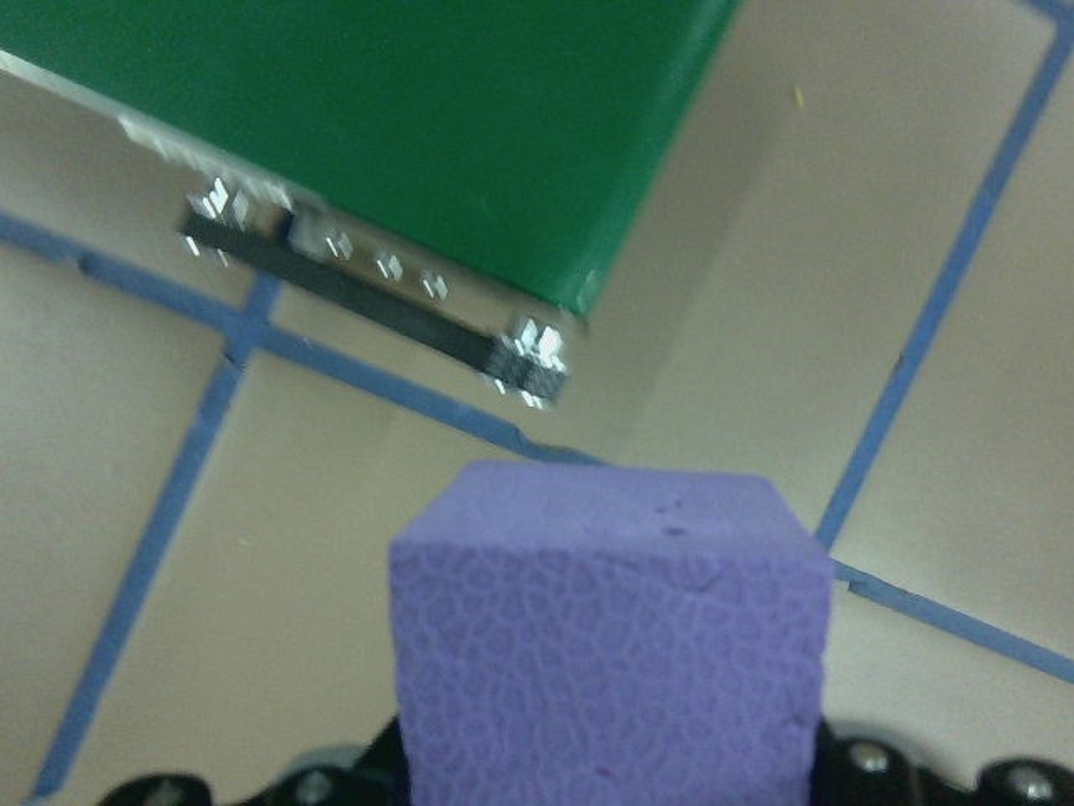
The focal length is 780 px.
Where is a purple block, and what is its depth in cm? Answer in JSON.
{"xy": [613, 647], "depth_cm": 10.3}
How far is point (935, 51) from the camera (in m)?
0.296
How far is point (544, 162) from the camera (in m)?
0.218
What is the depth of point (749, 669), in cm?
10.3
